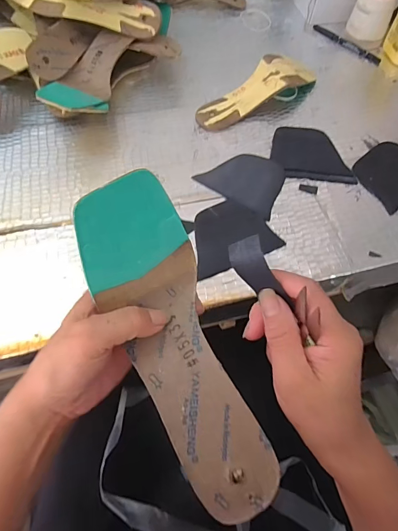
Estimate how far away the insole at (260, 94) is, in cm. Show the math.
Edges: (203, 130), (298, 64)
Actual span ≈ 18.2 cm
Apparent span = sqrt((298 - 203)^2 + (130 - 64)^2) = 116 px
Focal length ≈ 360 px
Distance = focal length * actual span / apparent span = 360 * 18.2 / 116 = 56.5 cm
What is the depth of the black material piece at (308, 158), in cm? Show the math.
Edges: (270, 159), (348, 167)
Actual span ≈ 11.4 cm
Apparent span = sqrt((348 - 270)^2 + (167 - 159)^2) = 78 px
Distance = focal length * actual span / apparent span = 360 * 11.4 / 78 = 52.6 cm
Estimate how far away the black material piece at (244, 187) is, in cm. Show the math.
Edges: (194, 175), (270, 217)
Actual span ≈ 12.0 cm
Apparent span = sqrt((270 - 194)^2 + (217 - 175)^2) = 87 px
Distance = focal length * actual span / apparent span = 360 * 12.0 / 87 = 49.7 cm
